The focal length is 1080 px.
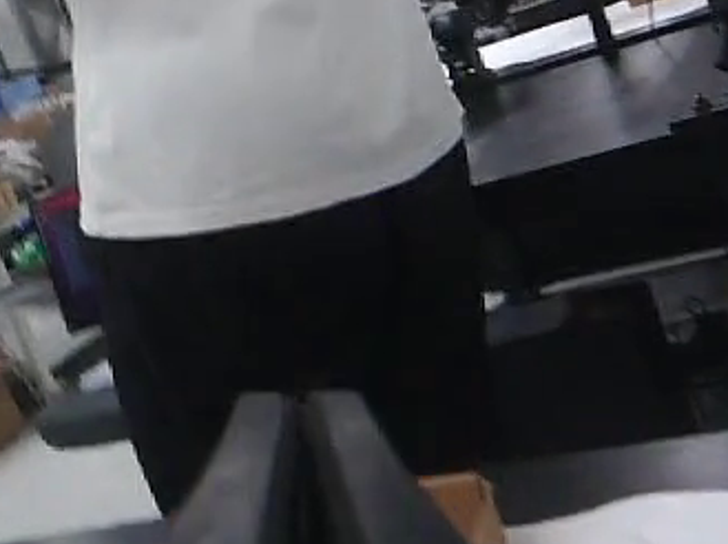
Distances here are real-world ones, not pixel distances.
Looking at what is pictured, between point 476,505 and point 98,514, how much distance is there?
2.353 meters

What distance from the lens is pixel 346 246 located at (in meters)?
0.807

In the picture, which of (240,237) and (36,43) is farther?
(36,43)

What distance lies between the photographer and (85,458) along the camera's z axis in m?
3.187

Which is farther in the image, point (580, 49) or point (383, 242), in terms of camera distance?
point (580, 49)

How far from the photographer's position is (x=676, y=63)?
154.3cm

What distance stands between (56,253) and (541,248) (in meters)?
1.301

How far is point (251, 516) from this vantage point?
9.2cm

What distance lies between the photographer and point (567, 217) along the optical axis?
4.321ft

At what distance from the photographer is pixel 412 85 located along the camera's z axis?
0.808m

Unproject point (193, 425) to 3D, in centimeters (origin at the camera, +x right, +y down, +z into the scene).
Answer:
(-12.9, 11.6, 82.8)

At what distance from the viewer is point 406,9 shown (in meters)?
0.807

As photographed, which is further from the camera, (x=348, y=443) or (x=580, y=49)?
(x=580, y=49)

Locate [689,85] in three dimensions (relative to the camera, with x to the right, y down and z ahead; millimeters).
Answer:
(411, -238, 1392)

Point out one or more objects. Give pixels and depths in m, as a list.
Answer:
- cardboard box (470,514): 0.587 m

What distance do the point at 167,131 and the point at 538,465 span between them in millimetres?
331

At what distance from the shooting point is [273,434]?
108 mm
